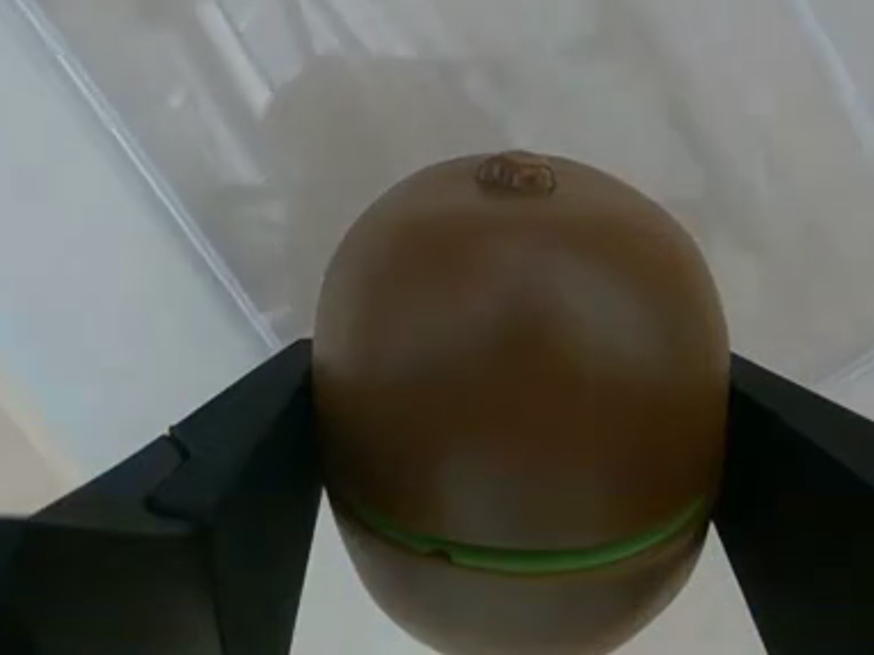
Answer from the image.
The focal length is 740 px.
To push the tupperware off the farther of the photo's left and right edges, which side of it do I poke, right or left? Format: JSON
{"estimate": "right"}

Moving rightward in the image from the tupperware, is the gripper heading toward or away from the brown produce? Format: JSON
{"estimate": "away from"}

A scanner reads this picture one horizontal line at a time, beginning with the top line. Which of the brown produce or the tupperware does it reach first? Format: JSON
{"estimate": "the tupperware"}

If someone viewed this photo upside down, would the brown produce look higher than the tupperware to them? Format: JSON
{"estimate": "yes"}

